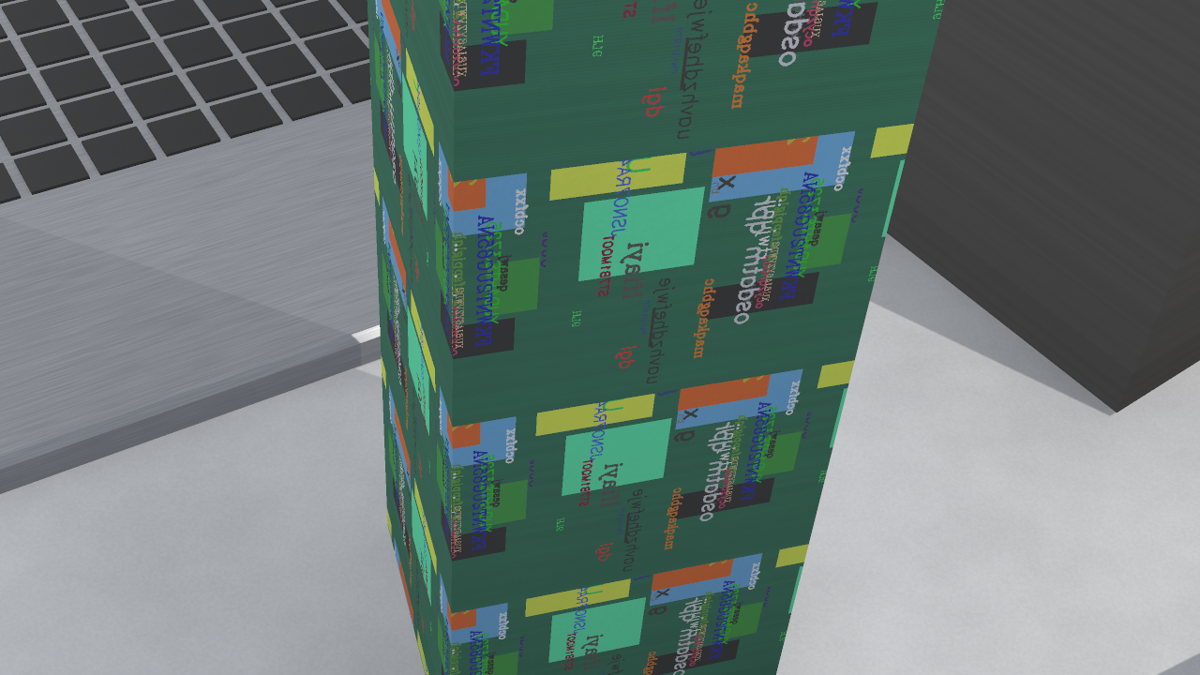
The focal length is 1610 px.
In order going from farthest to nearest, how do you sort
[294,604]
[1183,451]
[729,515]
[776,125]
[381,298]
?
1. [1183,451]
2. [294,604]
3. [381,298]
4. [729,515]
5. [776,125]

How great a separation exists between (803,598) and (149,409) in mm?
162

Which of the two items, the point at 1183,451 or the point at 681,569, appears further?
the point at 1183,451

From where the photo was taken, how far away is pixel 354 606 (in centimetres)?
36.4

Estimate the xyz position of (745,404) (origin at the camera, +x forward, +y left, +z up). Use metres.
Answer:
(0.277, -0.025, -0.011)

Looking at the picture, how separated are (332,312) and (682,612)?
5.63 inches

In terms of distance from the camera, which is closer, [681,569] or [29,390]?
[681,569]

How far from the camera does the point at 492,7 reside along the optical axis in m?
0.21

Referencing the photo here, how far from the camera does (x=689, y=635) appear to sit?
0.32m

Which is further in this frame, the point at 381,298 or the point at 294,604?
the point at 294,604

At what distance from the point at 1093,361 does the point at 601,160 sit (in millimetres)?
232

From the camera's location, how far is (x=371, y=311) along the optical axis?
0.41 meters

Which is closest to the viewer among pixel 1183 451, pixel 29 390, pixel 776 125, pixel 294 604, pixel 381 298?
pixel 776 125

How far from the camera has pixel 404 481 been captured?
0.33 metres

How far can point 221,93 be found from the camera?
47.6 cm

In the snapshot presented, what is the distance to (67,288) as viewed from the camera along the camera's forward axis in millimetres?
414

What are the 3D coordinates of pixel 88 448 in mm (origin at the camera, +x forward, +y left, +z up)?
(383, 121, -26)

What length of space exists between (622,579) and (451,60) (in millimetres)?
124

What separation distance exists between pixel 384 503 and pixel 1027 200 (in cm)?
18.1

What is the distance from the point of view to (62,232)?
0.43 metres

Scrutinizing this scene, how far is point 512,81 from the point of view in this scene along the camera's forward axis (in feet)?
0.71

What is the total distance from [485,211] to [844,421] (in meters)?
0.20

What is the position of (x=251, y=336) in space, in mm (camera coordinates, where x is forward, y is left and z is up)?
(406, 88, 0)
